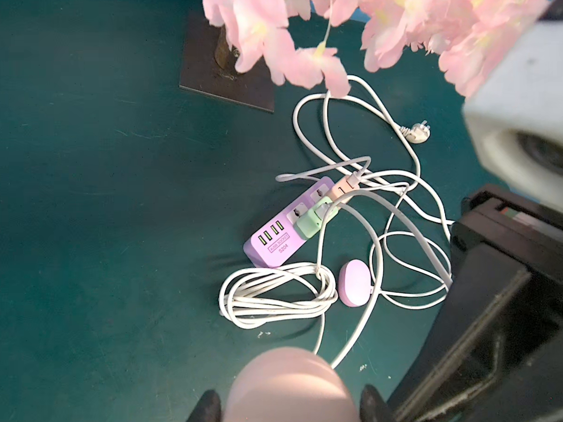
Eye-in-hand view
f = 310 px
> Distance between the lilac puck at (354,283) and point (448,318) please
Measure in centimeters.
31.8
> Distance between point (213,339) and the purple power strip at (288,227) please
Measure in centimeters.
15.0
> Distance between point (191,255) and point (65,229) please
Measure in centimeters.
12.9
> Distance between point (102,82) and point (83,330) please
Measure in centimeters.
27.5
